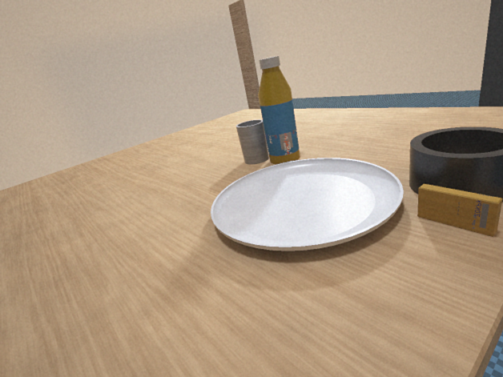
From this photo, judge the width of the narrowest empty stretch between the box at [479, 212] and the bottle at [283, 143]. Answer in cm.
22.8
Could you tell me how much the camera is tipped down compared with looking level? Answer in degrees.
23
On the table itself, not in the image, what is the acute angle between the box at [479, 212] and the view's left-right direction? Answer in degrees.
52
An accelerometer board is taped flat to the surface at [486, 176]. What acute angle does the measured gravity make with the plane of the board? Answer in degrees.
0
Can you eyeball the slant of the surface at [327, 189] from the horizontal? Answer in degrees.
0
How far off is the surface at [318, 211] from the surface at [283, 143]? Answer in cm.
17.7
